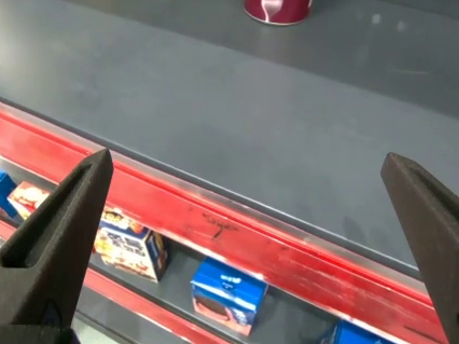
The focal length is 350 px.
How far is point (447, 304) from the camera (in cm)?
8.9
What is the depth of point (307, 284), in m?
0.275
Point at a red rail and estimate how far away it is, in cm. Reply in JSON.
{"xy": [296, 265], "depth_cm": 26.6}
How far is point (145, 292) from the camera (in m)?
0.606
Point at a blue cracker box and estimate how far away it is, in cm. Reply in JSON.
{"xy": [230, 292], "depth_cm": 48.6}
